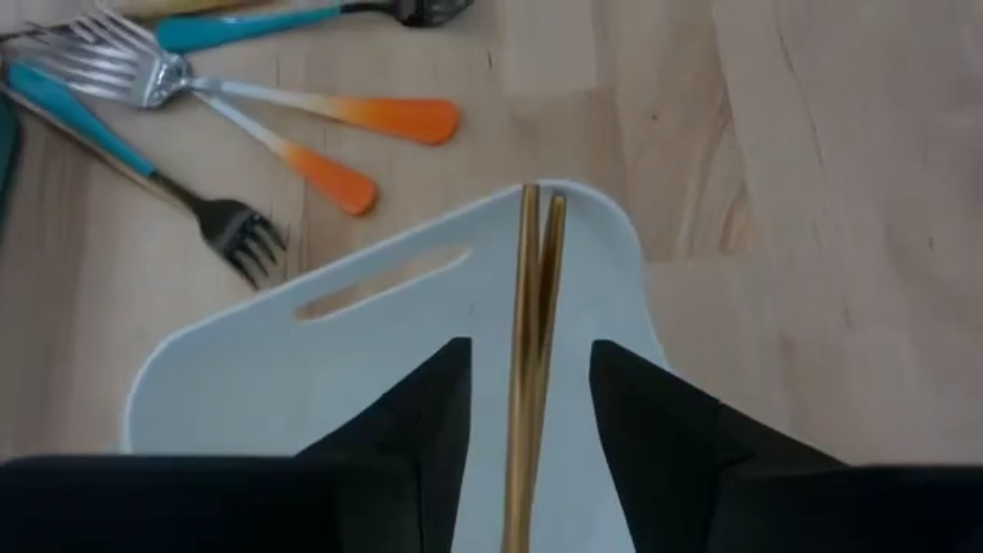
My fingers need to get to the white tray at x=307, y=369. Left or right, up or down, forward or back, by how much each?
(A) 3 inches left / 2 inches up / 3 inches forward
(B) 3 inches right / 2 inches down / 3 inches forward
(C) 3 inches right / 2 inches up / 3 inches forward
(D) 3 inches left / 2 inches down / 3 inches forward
(D)
